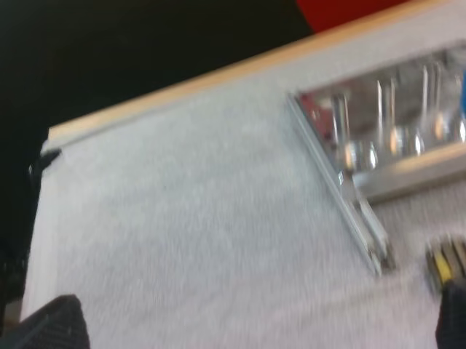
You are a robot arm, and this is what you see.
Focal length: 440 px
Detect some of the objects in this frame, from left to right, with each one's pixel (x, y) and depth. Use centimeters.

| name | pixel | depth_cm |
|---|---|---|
| silver metal tray | [383, 133] | 49.0 |
| yellow and black object | [445, 259] | 39.1 |

